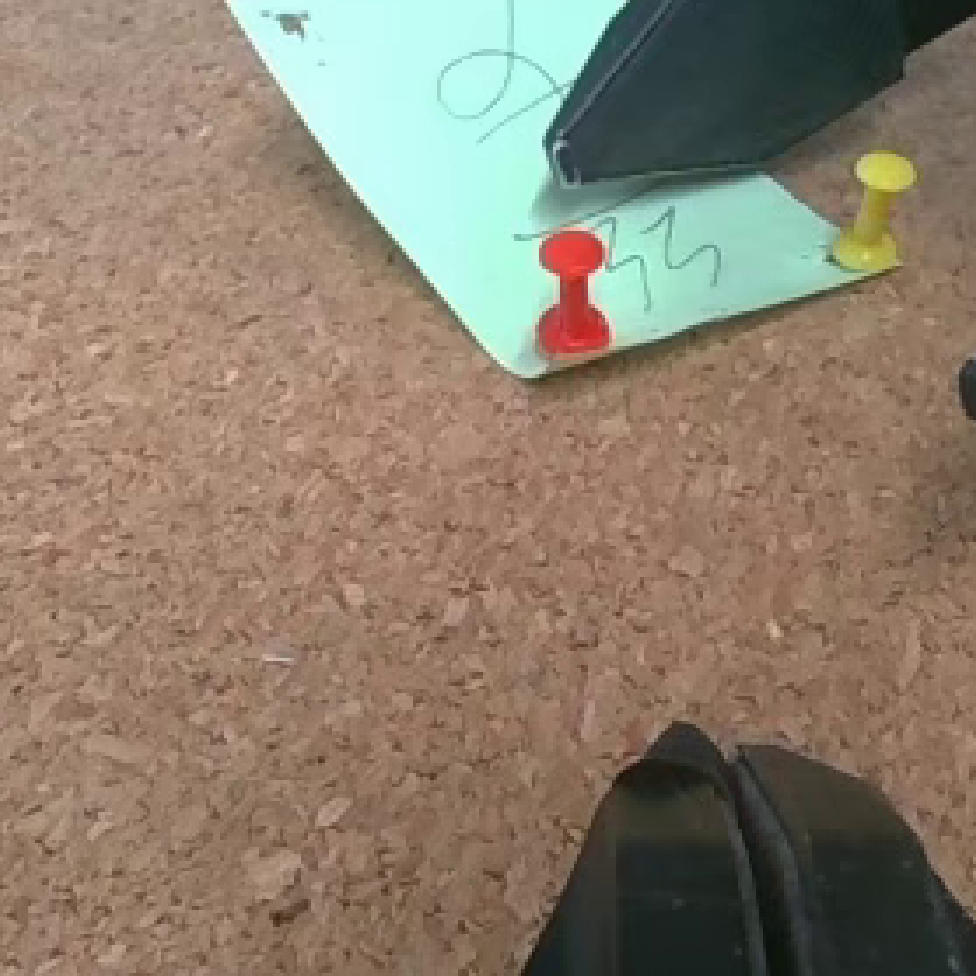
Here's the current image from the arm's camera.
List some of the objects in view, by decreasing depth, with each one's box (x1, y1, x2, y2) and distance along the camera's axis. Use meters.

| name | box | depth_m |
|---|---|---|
| yellow push pin | [833, 150, 917, 273] | 0.165 |
| red push pin | [539, 231, 612, 360] | 0.151 |

